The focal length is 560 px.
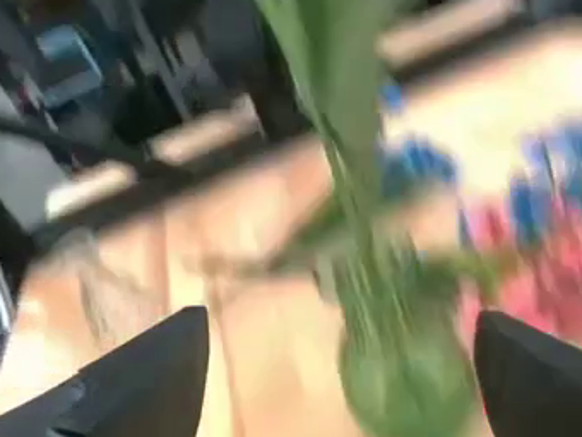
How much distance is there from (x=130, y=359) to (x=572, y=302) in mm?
318

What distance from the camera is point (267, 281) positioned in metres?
0.485

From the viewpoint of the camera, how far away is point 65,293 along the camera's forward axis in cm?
59.3

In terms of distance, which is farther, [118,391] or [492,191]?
[492,191]

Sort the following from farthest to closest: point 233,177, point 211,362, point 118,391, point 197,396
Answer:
point 233,177
point 211,362
point 197,396
point 118,391

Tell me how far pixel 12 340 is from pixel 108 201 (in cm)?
20.8

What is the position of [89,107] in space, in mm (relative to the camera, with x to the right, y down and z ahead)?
(-945, -521, 2609)

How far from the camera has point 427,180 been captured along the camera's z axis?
1.672 ft

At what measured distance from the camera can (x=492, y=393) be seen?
0.316ft

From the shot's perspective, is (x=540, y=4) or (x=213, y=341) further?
(x=540, y=4)

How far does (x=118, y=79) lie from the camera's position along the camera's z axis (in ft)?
8.846

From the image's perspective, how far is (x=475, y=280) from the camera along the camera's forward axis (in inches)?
13.81

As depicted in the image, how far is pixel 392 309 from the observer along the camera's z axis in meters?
0.256

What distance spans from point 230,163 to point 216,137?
0.082m

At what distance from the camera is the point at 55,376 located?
488 mm

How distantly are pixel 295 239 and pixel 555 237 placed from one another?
0.234m

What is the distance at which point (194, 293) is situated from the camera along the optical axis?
510mm

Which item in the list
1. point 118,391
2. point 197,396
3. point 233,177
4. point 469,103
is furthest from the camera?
point 233,177

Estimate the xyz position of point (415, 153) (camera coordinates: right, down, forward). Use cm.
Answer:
(11.2, -5.9, 50.3)

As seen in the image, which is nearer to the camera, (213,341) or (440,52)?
(213,341)

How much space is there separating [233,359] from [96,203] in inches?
14.53

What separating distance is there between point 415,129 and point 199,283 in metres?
0.281

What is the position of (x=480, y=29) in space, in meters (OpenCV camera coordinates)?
(0.240, -0.239, 0.705)
